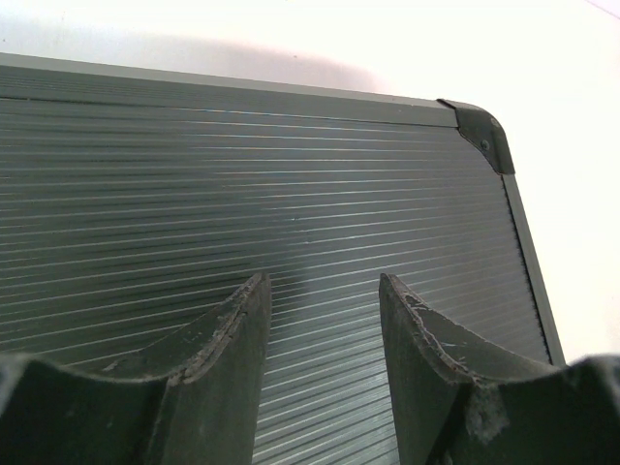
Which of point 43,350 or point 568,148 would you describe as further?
point 568,148

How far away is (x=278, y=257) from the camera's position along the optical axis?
166 mm

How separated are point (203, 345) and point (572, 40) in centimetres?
64.4

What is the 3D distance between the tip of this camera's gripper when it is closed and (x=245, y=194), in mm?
48

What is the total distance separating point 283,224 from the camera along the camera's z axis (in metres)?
0.170

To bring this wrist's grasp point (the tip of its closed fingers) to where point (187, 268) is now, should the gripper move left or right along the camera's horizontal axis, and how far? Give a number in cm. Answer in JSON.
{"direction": "left", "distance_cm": 4.9}

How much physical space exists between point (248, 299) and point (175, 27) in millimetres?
228

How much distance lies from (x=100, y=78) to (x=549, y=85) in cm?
50.0

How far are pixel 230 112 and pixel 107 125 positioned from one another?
0.151ft

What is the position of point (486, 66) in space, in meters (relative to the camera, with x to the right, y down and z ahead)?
(0.185, -0.174, 0.425)

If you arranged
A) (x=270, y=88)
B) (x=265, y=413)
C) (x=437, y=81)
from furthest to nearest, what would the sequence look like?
(x=437, y=81), (x=270, y=88), (x=265, y=413)

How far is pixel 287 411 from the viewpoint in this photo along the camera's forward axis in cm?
15.2

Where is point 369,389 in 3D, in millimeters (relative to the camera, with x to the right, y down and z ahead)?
(24, 64, 168)

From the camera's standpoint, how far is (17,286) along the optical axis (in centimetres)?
12.8

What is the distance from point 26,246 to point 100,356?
4.1 cm

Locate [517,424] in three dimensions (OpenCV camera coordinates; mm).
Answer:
(24, 22, 46)

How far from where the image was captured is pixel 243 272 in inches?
6.23

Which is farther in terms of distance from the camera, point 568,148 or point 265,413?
point 568,148

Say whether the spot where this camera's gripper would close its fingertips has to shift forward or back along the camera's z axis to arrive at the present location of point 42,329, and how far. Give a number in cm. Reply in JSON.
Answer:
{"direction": "back", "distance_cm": 2.1}

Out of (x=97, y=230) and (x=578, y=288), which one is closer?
(x=97, y=230)

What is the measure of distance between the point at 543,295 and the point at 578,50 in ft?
1.533

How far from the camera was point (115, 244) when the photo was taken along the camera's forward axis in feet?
0.466

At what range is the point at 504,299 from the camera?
0.218 metres

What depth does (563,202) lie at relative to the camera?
1.424 ft

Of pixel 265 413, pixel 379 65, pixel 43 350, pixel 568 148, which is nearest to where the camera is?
pixel 43 350

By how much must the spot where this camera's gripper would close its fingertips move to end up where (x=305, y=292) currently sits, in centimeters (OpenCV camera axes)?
(-0.7, 0.5, 1.8)

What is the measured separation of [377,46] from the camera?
35.5 centimetres
